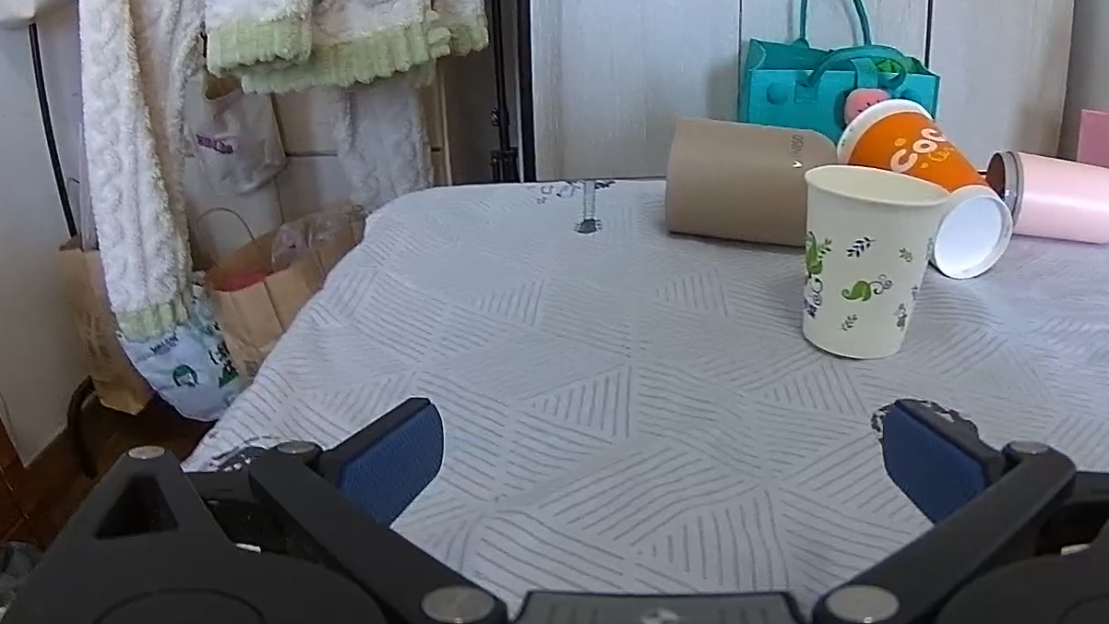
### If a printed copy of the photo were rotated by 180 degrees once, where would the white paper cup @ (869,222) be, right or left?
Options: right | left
left

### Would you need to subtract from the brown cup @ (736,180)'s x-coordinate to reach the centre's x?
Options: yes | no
yes

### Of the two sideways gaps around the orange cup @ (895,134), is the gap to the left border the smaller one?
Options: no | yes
no

